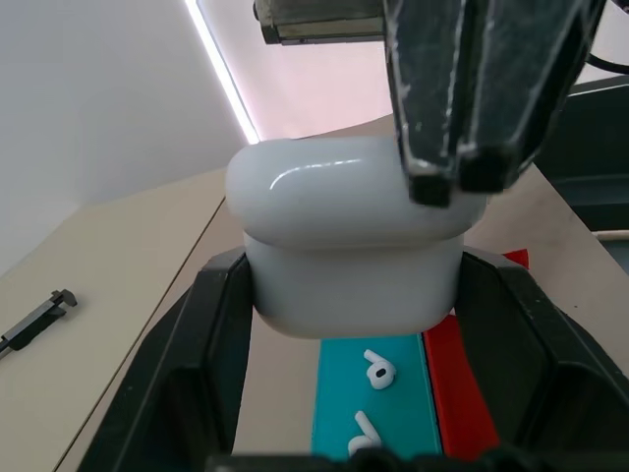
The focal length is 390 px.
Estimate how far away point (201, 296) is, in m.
0.07
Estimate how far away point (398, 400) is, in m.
0.21
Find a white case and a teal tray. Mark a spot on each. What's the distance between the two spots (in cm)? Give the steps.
White case: at (349, 247), depth ≈ 7.6 cm
Teal tray: at (403, 418), depth ≈ 20.2 cm
Gap across the image ≈ 10.0 cm
Depth gap = 20.2 - 7.6 = 12.6 cm
Straight-line distance = √(gap across the image² + depth gap²) = √(10.0² + 12.6²) = 16.1 cm
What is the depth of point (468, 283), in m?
0.09
